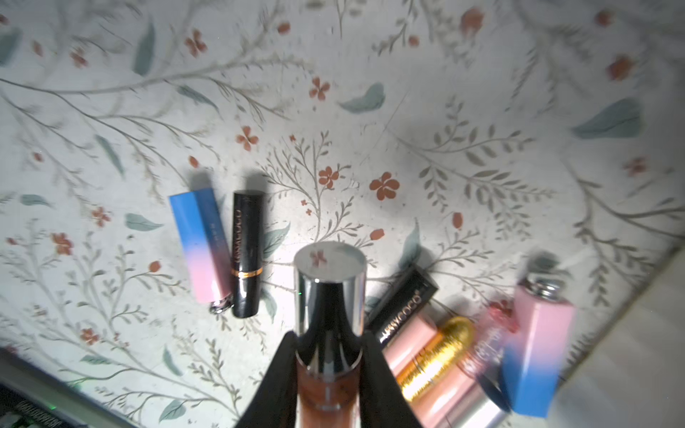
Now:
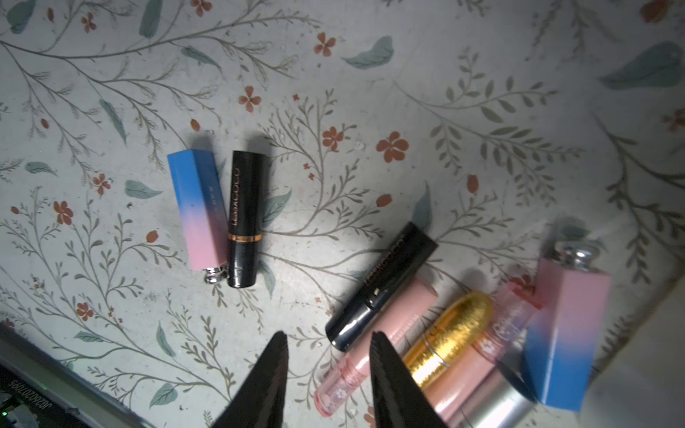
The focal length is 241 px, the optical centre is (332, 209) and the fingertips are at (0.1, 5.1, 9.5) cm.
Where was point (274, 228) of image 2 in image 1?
[275, 259]
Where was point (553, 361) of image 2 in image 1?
[524, 377]
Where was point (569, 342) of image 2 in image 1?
[538, 361]
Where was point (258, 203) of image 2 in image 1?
[258, 236]
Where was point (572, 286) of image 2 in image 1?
[541, 315]
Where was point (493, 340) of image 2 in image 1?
[474, 360]
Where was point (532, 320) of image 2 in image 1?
[508, 341]
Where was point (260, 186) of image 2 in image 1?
[260, 221]
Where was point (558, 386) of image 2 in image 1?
[528, 397]
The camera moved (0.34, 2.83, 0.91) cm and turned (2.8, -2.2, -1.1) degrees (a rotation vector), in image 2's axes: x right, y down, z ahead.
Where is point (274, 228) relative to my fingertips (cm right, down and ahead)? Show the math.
Same point in image 1: (275, 259)
Lens distortion: small
Without the rotation = (275, 259) rotated by (-2.8, 2.2, 1.1) degrees = (283, 270)
Disparity in y = 270 - 228 = 42 px
Pixels from centre = 270 - 209 = 61 px
Depth = (focal length · move down - pixels from centre · move ahead) / disparity = (241 · 2.83 - 61 · 0.91) / 42 = (682.03 - 55.51) / 42 = 626.52 / 42 = 14.9 cm
Right of the camera = (x - centre x) · depth / focal length = (274 - 332) · 14.9 / 241 = -3.6 cm
Down from the camera = (y - centre y) · depth / focal length = (228 - 209) · 14.9 / 241 = 1.2 cm
From the fingertips = (right, down, depth) - fingertips = (-3.6, 1.2, 14.9) - (0.1, 5.1, 9.5) = (-3.7, -3.9, 5.4) cm
If I closed now, would that point be between the fingertips? no
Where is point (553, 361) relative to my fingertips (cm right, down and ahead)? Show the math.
Same point in image 1: (524, 377)
Lens distortion: small
Without the rotation = (524, 377) rotated by (-2.8, 2.2, 1.1) degrees = (544, 405)
Disparity in y = 405 - 361 = 44 px
Pixels from centre = 405 - 209 = 196 px
Depth = (focal length · move down - pixels from centre · move ahead) / disparity = (241 · 2.83 - 196 · 0.91) / 44 = (682.03 - 178.36) / 44 = 503.67 / 44 = 11.4 cm
Right of the camera ≈ 10.5 cm
Down from the camera ≈ 6.7 cm
From the fingertips = (right, down, depth) - fingertips = (10.5, 6.7, 11.4) - (0.1, 5.1, 9.5) = (10.4, 1.6, 1.9) cm
If I closed now, would that point be between the fingertips? no
